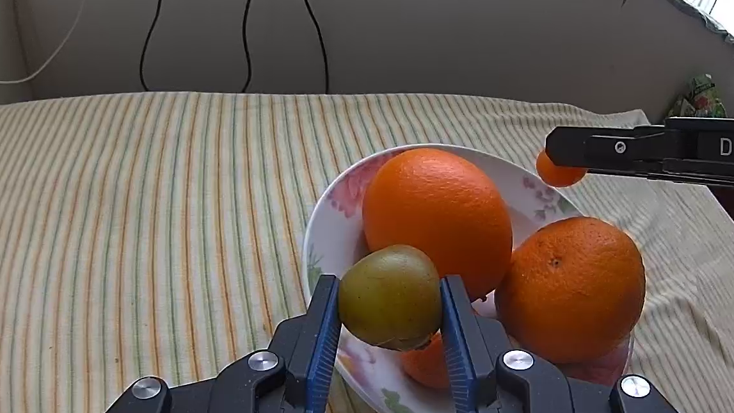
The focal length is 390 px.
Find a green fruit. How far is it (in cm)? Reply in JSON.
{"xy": [389, 295], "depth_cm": 10.5}
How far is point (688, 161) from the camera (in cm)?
10.3
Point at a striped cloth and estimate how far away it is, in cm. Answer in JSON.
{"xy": [76, 249], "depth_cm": 15.9}
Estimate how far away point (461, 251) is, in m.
0.157
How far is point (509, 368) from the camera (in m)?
0.074
